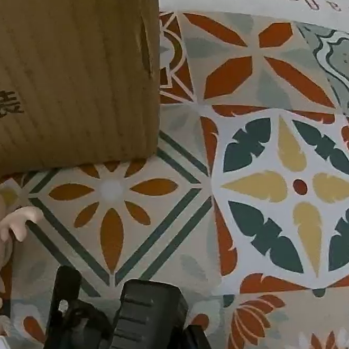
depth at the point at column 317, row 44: 8.7 inches
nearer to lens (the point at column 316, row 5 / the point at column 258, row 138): the point at column 258, row 138
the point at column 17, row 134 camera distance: 4.6 inches
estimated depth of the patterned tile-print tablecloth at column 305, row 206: 5.9 inches
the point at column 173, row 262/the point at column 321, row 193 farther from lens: the point at column 321, row 193
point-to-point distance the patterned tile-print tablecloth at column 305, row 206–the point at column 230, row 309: 2.5 inches
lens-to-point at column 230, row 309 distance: 4.9 inches
